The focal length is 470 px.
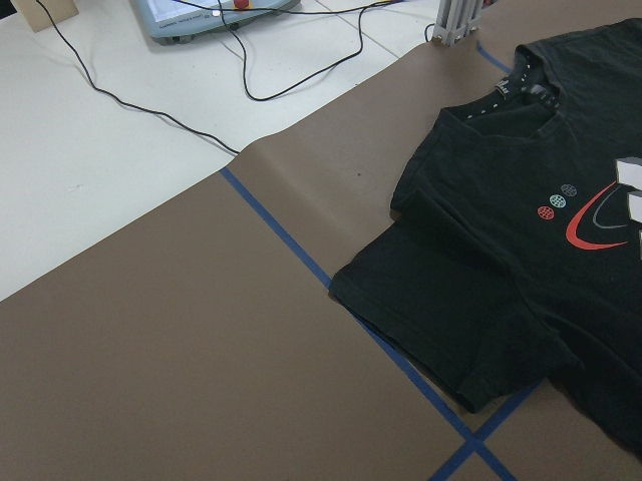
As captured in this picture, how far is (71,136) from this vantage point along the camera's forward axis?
745 millimetres

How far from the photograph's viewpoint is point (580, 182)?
53.8cm

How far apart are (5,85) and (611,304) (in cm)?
97.0

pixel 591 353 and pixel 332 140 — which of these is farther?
pixel 332 140

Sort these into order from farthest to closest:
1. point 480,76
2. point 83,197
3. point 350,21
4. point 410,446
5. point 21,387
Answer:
1. point 350,21
2. point 83,197
3. point 480,76
4. point 21,387
5. point 410,446

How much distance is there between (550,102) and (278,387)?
482 millimetres

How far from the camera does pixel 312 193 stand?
1.779 ft

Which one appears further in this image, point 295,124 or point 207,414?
point 295,124

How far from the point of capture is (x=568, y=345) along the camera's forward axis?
43.1 cm

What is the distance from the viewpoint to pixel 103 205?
673 millimetres

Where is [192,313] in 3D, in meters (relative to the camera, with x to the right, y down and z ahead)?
(-0.131, 0.071, 0.472)

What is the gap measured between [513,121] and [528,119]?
20mm

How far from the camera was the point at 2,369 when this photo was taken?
44.8 centimetres

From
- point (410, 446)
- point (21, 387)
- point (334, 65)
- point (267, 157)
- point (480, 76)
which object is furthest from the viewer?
point (334, 65)

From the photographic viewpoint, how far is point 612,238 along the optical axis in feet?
1.633

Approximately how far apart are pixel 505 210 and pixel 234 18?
2.010ft

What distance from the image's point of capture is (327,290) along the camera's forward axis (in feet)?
1.575

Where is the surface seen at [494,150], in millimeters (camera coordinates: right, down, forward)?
(207, -111, 559)

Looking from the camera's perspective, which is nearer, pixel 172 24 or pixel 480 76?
pixel 480 76

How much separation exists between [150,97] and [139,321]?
46.5 centimetres

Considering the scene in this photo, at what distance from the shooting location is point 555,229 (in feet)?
1.660

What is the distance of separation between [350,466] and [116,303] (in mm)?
281

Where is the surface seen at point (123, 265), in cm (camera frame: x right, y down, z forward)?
(-21.3, 2.4, 50.2)
